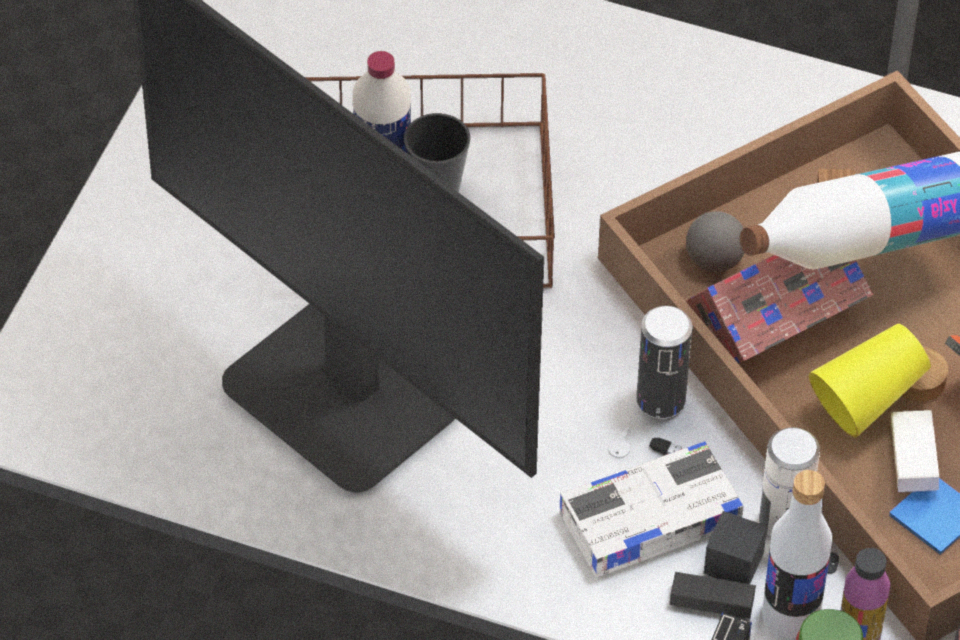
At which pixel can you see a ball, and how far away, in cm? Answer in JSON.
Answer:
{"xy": [715, 241], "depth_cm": 386.3}

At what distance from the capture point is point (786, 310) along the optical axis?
3.788 metres

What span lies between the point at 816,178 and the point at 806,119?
0.255ft

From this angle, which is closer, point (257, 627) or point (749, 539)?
point (749, 539)

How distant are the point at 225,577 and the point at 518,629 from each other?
38.23 inches

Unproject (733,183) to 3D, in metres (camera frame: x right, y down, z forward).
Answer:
(0.281, -0.151, 3.953)

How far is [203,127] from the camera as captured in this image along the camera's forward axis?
365.6cm

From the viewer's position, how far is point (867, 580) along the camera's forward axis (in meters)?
3.523

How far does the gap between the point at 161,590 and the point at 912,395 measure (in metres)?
1.153

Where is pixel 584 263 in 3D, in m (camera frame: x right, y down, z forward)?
(0.115, -0.062, 3.922)

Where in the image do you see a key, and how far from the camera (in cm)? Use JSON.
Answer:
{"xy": [620, 445], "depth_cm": 376.6}

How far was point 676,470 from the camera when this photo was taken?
145.97 inches

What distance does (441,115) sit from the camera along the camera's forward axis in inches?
155.45

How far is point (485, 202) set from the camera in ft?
13.042

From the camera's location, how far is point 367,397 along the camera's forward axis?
3.792m

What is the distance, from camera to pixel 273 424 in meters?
3.771

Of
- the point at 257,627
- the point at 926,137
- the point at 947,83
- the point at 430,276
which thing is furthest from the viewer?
the point at 947,83

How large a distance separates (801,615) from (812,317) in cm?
36.5

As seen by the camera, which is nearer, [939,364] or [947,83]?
[939,364]
